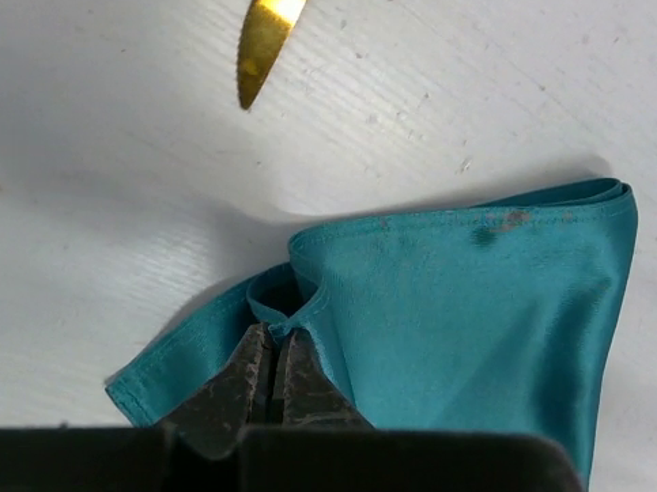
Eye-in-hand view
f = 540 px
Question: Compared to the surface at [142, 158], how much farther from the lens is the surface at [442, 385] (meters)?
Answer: 0.073 m

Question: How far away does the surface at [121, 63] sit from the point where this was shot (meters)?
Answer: 0.170 m

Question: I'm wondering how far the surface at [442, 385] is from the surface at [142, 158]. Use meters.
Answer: 0.169 m

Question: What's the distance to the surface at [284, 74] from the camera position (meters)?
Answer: 0.186 m

